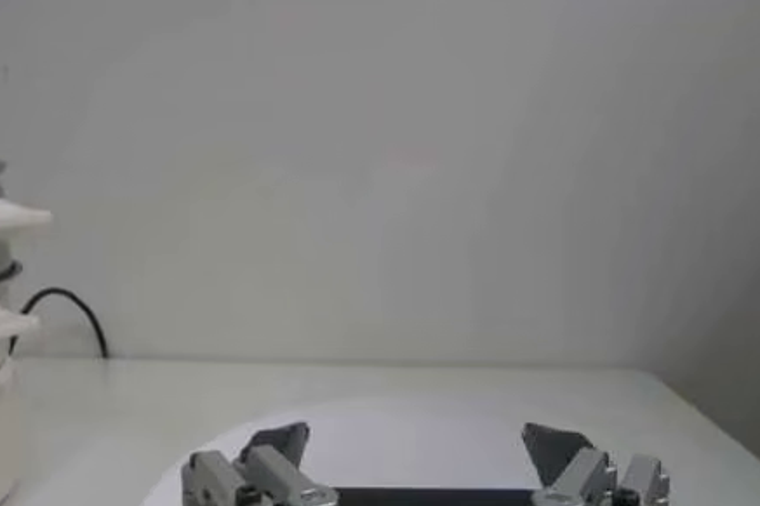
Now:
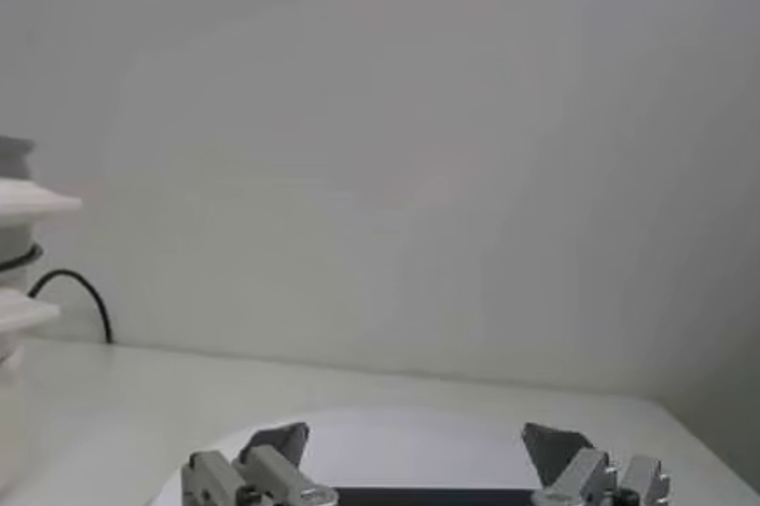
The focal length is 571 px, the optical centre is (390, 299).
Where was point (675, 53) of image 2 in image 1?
[637, 23]
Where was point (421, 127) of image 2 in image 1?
[392, 118]
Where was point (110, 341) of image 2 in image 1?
[105, 355]
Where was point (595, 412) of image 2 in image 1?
[594, 390]
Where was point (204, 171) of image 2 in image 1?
[183, 179]
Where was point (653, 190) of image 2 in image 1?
[626, 161]
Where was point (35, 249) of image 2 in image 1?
[15, 265]
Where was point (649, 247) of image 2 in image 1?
[628, 218]
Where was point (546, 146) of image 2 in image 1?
[517, 127]
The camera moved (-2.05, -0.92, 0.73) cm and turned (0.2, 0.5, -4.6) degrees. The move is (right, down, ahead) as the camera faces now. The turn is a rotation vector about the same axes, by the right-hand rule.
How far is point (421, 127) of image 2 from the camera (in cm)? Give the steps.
In image 1: (392, 118)
Lens distortion: small
With the camera's turn undone = (392, 118) rotated by (-0.2, -0.5, 4.6) degrees = (401, 121)
Disparity in x = 401 − 421 = -20 px
Pixels from centre = 401 − 390 = 11 px
Depth = (focal length × move right − pixels from centre × move ahead) ÷ disparity = (571 × (-2.05) − 11 × 0.73) ÷ (-20) = (-1170.55 − 8.03) ÷ (-20) = -1178.58 ÷ (-20) = 58.9 cm
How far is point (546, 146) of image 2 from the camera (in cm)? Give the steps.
In image 1: (517, 127)
Lens distortion: small
With the camera's turn undone = (517, 127) rotated by (-0.2, -0.5, 4.6) degrees = (525, 140)
Disparity in x = 525 − 546 = -21 px
Pixels from centre = 525 − 390 = 135 px
Depth = (focal length × move right − pixels from centre × move ahead) ÷ disparity = (571 × (-2.05) − 135 × 0.73) ÷ (-21) = (-1170.55 − 98.55) ÷ (-21) = -1269.1 ÷ (-21) = 60.4 cm
